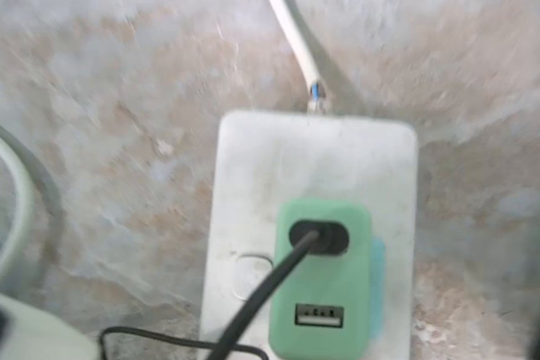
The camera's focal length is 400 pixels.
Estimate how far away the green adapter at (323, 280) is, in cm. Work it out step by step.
Physical size ~ 2.1 cm
Endpoints: (286, 278), (369, 284)
Apparent size = sqrt((369 - 286)**2 + (284 - 278)**2) = 83 px
Distance from the camera = focal length * physical size / apparent size = 400 * 2.1 / 83 = 10.1 cm
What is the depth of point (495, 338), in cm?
17.8
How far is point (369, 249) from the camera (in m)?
0.10
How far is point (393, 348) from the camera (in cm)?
14.7
